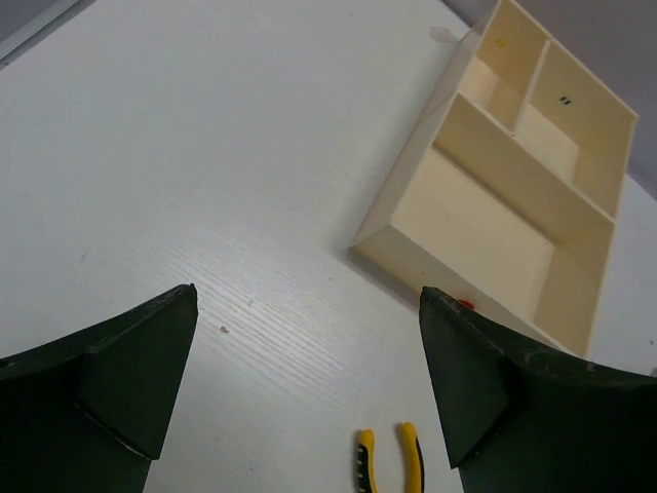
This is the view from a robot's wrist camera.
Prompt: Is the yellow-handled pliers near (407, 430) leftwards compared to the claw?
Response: Nope

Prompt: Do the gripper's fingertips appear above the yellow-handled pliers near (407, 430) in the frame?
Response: Yep

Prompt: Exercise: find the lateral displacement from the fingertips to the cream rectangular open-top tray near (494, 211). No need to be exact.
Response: 20 centimetres right

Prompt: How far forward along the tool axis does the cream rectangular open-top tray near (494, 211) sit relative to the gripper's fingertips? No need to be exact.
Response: 24 centimetres

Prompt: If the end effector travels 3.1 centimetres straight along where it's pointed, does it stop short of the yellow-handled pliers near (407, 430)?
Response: Nope

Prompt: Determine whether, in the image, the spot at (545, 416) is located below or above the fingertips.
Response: Below

